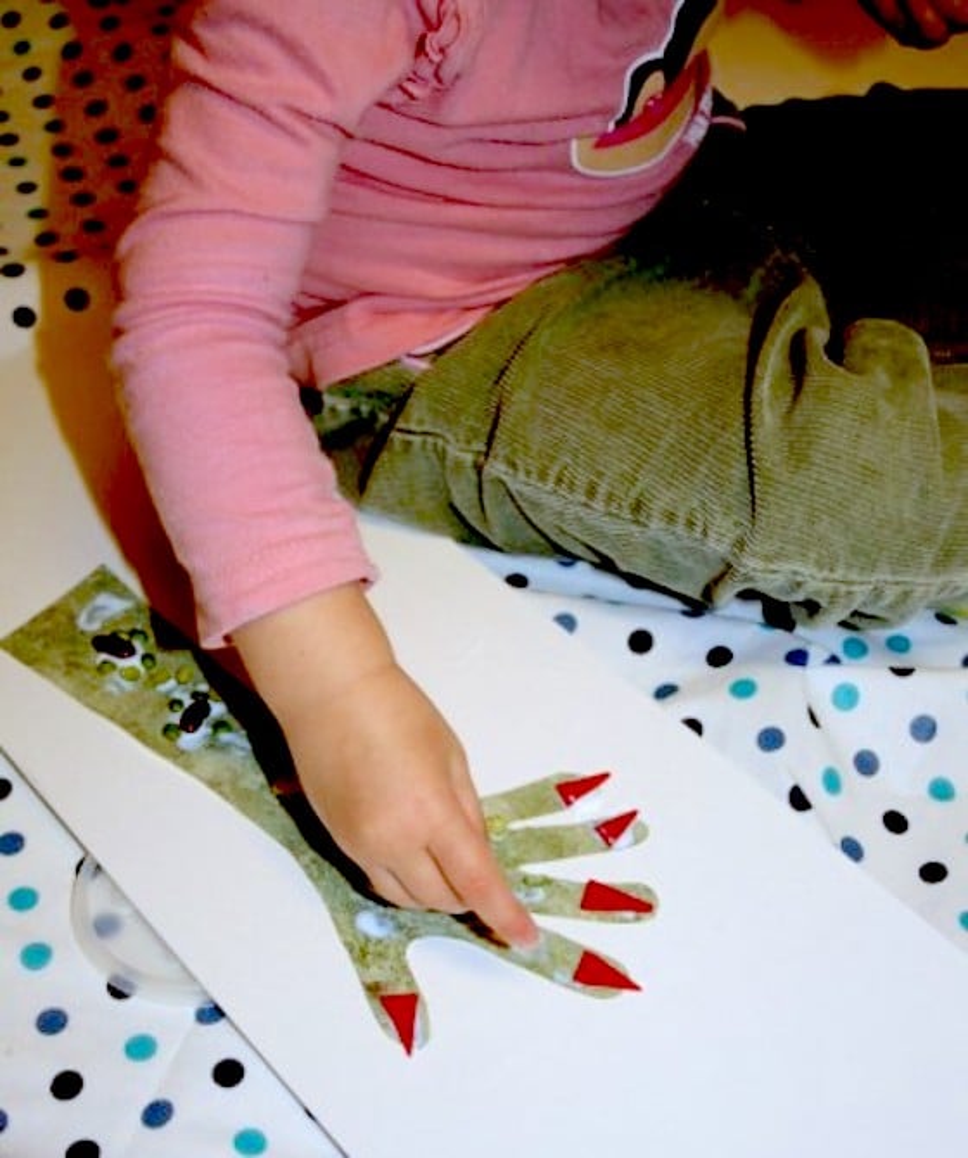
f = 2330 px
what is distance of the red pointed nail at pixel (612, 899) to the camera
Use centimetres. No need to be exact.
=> 80
